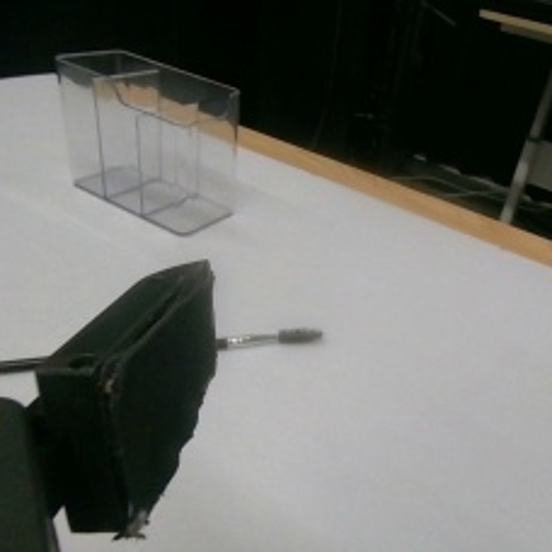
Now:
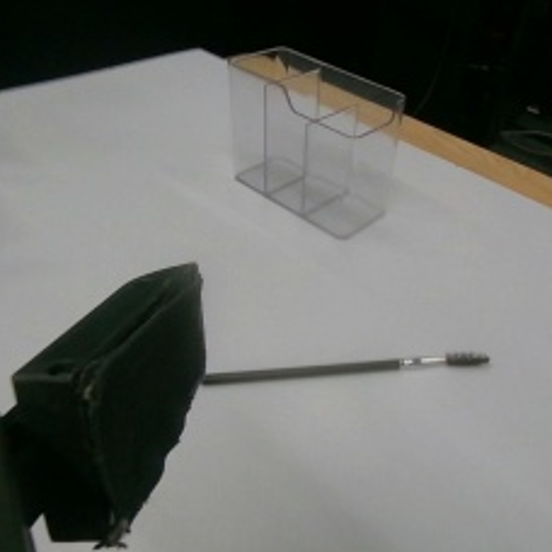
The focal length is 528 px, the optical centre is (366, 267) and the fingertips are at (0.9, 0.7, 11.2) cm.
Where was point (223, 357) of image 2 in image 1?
[37, 343]
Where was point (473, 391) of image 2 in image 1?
[306, 367]
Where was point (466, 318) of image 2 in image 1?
[305, 301]
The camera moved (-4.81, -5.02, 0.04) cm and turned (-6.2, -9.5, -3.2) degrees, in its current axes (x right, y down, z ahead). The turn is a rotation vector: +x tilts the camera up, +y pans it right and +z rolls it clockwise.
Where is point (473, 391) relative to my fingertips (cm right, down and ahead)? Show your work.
Same point in image 1: (306, 367)
Lens distortion: small
With the camera's turn undone = (306, 367) rotated by (6.2, 9.5, 3.2) degrees = (390, 307)
Parallax in y = 307 - 391 = -84 px
Pixels from centre = 307 - 267 = 40 px
Depth = (focal length * move down - pixels from centre * move ahead) / parallax = (528 * (-5.02) - 40 * 0.04) / (-84) = (-2650.56 - 1.6) / (-84) = -2652.16 / (-84) = 31.6 cm
Right of the camera = (x - centre x) * depth / focal length = (473 - 366) * 31.6 / 528 = 6.4 cm
Down from the camera = (y - centre y) * depth / focal length = (391 - 267) * 31.6 / 528 = 7.4 cm
From the fingertips = (right, down, depth) - fingertips = (6.4, 7.4, 31.6) - (0.9, 0.7, 11.2) = (5.5, 6.7, 20.4) cm
Between the fingers? no
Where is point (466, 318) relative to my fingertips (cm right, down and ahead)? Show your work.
Same point in image 1: (305, 301)
Lens distortion: small
With the camera's turn undone = (305, 301) rotated by (6.2, 9.5, 3.2) degrees = (393, 243)
Parallax in y = 243 - 318 = -75 px
Pixels from centre = 243 - 267 = -24 px
Depth = (focal length * move down - pixels from centre * move ahead) / parallax = (528 * (-5.02) - (-24) * 0.04) / (-75) = (-2650.56 - (-0.96)) / (-75) = -2649.6 / (-75) = 35.3 cm
Right of the camera = (x - centre x) * depth / focal length = (466 - 366) * 35.3 / 528 = 6.7 cm
Down from the camera = (y - centre y) * depth / focal length = (318 - 267) * 35.3 / 528 = 3.4 cm
From the fingertips = (right, down, depth) - fingertips = (6.7, 3.4, 35.3) - (0.9, 0.7, 11.2) = (5.8, 2.7, 24.1) cm
Between the fingers? no
